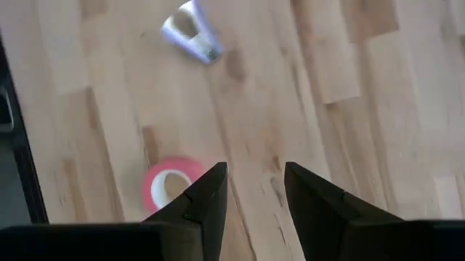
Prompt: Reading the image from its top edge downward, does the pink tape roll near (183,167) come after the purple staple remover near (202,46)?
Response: yes

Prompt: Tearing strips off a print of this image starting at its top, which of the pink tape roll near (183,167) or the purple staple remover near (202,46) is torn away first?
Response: the purple staple remover

